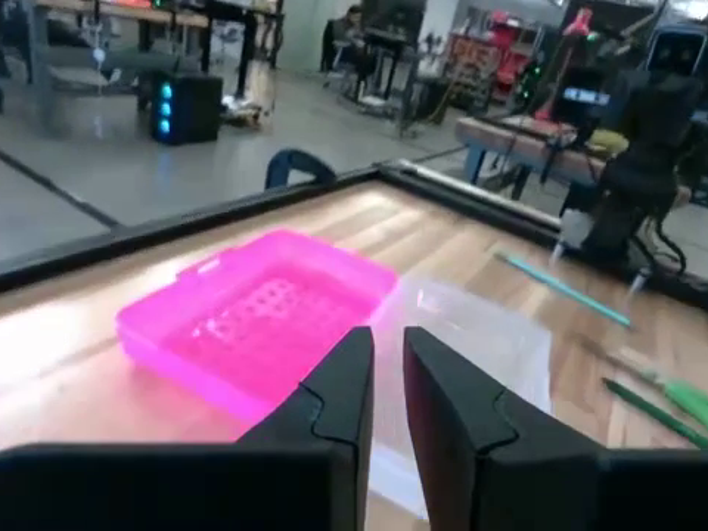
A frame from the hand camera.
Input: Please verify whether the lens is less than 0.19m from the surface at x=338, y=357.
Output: yep
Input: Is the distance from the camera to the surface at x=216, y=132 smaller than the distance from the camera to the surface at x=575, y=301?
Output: nope
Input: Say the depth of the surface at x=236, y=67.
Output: 4.80m
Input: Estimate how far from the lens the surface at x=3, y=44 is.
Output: 3.04m
